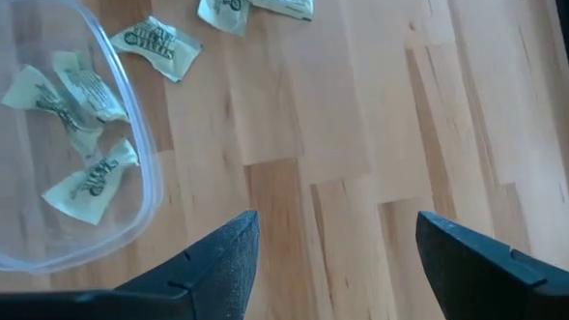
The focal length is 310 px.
Question: If a marble started at the thin packet @ (89, 90) and rolled straight toward the right edge of the photo, would it cross the photo's centre line?
Answer: yes

Question: Would the pale green sachet @ (82, 193) be on the right or left hand side of a person looking over the camera's shoulder?
Answer: left

Question: After the wrist spins the camera 360 degrees about its viewing axis, where does the thin packet @ (89, 90) appear, left or right?
Answer: left

Question: To crop the pale green sachet @ (82, 193) out of the photo while keeping the thin packet @ (89, 90), which edge should you trim from: top or bottom?
Answer: bottom

